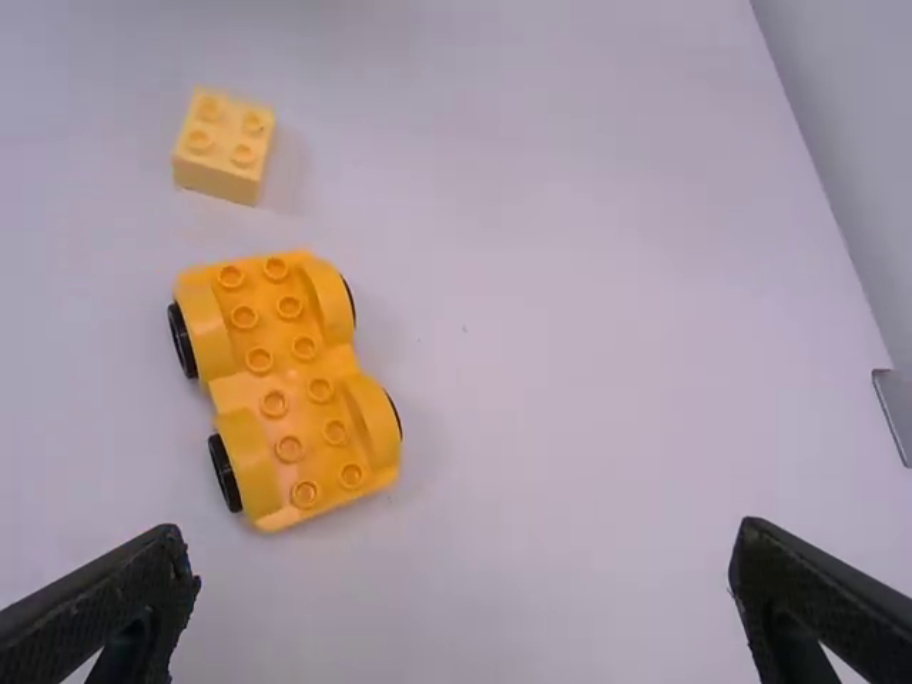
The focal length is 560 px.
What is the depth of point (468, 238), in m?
0.272
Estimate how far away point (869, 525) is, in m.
0.315
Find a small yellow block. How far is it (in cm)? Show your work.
Position in the image: (221, 147)
Edges: (211, 194), (237, 100)
Size in pixels = √((237 - 211)² + (194 - 100)²) = 98 px
Real size ≈ 4.0 cm
Depth = focal length × real size / size in pixels = 560 × 4.0 / 98 = 22.9 cm
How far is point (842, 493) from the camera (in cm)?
31.5
